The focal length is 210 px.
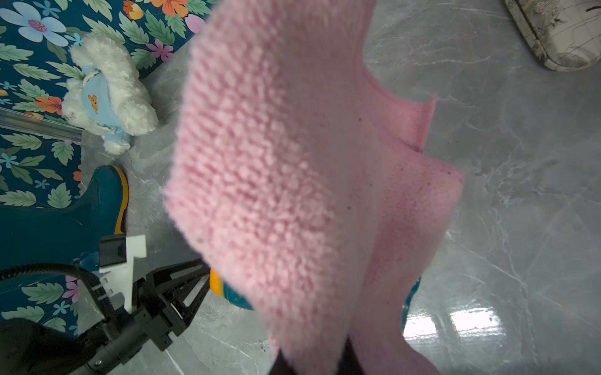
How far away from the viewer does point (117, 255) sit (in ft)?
0.873

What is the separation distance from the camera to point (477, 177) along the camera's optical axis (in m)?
0.245

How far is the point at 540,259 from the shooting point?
0.215 meters

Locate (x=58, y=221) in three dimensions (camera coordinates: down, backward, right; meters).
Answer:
(0.075, -0.441, -0.524)

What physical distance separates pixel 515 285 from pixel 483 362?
3.32 inches

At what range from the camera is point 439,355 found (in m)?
0.241

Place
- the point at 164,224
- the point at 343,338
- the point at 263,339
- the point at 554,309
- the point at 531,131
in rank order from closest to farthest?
the point at 343,338, the point at 554,309, the point at 531,131, the point at 263,339, the point at 164,224

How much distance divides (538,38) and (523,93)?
0.052 metres

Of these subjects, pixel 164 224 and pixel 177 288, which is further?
pixel 164 224

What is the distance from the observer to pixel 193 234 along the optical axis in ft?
0.171

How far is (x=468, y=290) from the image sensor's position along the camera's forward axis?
9.32 inches

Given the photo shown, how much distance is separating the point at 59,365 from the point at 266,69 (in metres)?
0.354

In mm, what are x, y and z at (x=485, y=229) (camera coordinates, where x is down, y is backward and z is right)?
(49, -237, 198)

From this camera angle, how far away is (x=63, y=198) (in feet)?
2.125

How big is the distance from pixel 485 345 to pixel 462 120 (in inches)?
9.34

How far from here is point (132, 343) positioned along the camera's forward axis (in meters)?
0.264

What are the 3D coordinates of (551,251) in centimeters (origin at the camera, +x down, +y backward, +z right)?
(6.4, -21.2, 24.5)

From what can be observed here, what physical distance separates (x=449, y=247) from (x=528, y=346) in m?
0.107

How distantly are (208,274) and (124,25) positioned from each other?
543 mm

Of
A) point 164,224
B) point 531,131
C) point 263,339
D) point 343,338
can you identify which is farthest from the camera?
point 164,224

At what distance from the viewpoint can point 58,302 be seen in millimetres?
606

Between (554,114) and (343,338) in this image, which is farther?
(554,114)

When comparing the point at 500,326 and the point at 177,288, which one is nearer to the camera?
the point at 500,326
